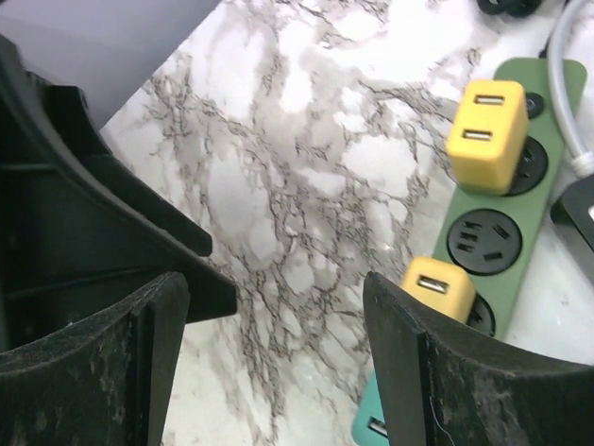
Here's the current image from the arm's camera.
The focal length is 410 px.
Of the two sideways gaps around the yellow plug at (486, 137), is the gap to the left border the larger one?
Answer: Yes.
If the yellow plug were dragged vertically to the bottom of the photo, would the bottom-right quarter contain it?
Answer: Yes.
